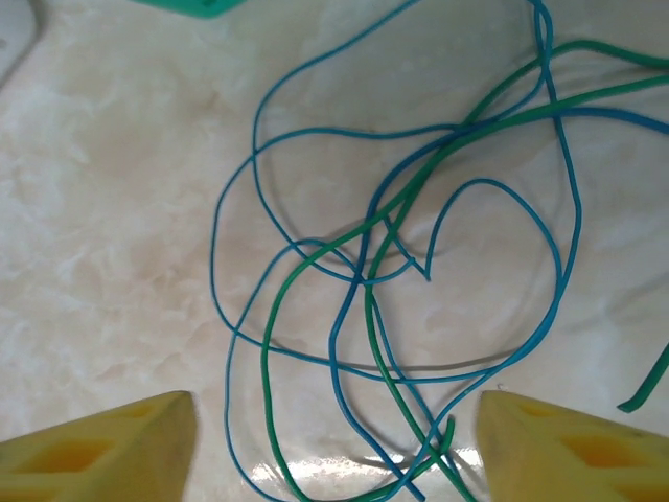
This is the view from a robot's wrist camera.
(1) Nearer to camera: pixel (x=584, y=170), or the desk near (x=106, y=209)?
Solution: pixel (x=584, y=170)
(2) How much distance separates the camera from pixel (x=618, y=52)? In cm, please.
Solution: 14.1 cm
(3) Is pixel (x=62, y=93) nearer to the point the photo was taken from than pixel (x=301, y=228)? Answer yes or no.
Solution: no
